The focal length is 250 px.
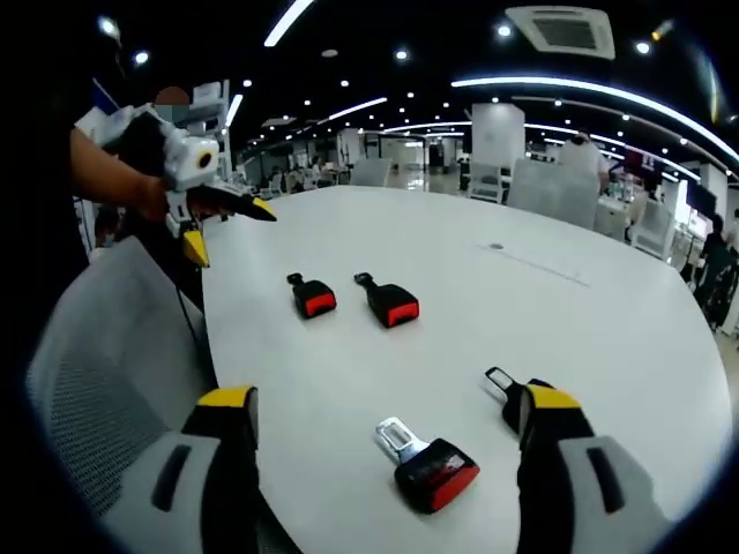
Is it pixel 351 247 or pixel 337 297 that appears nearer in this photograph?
pixel 337 297

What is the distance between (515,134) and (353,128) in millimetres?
4267

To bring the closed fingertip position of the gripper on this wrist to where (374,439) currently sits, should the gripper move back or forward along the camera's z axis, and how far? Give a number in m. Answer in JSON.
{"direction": "forward", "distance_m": 0.053}

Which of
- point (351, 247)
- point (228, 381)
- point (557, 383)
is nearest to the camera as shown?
point (557, 383)

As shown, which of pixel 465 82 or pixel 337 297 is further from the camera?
pixel 465 82

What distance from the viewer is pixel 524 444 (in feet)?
0.217

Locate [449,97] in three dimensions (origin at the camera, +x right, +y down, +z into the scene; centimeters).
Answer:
(165.7, -428.5, 424.6)

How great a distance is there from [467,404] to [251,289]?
41.2 centimetres

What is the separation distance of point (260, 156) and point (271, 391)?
6.976 m

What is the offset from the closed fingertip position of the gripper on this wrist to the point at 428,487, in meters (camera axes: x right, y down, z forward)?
(0.030, 0.075, -0.009)

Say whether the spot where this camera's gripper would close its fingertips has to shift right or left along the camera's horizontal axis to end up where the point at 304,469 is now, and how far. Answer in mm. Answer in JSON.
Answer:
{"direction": "left", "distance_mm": 65}

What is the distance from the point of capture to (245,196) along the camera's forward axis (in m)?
0.294

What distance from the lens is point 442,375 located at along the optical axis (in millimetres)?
237

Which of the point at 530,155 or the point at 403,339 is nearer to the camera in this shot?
the point at 403,339

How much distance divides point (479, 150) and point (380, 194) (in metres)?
4.481

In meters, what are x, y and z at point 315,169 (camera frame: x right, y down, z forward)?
(-1.520, -2.779, 5.359)

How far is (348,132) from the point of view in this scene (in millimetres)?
5841

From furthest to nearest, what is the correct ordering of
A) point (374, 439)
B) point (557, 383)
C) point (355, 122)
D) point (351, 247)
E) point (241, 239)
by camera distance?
point (355, 122) → point (241, 239) → point (351, 247) → point (557, 383) → point (374, 439)

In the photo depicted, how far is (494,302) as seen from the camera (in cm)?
34.6

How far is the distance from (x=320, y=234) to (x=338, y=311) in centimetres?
39.9

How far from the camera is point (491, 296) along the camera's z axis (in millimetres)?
365

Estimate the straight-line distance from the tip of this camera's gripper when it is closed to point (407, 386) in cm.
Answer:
11.5

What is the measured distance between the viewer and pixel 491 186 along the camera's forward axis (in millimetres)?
2748

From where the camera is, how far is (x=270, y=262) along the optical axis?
0.531 m

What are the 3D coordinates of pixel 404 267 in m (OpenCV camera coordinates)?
(0.052, -0.030, 0.472)

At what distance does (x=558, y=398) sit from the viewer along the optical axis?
7.4cm

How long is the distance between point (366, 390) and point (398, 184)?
19.915ft
